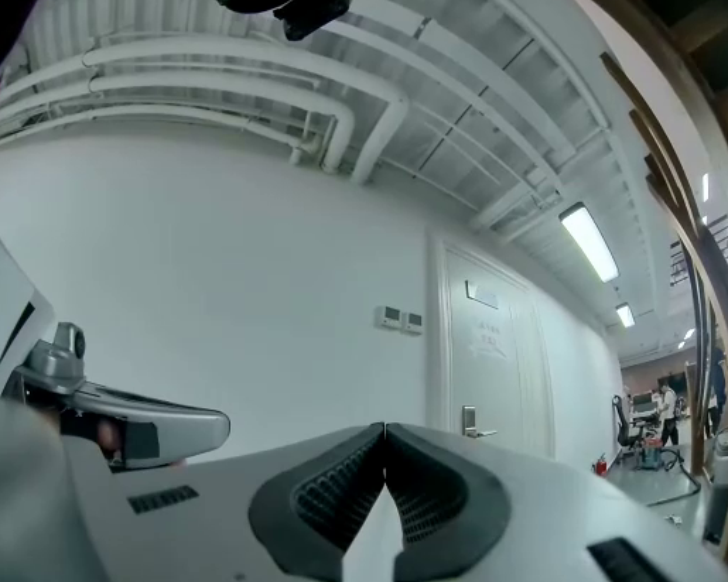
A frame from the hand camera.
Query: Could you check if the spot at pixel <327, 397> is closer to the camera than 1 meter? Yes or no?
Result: yes
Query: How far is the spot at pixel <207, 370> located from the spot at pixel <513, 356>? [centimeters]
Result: It comes to 155.0 centimeters.
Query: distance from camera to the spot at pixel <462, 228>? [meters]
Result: Somewhere near 1.431 meters.
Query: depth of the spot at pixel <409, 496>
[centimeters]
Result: 6.9 centimeters, roughly.
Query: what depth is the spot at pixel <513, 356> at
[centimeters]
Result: About 112.6 centimeters from the camera.
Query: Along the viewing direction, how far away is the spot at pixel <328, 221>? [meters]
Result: 0.949 meters or so.
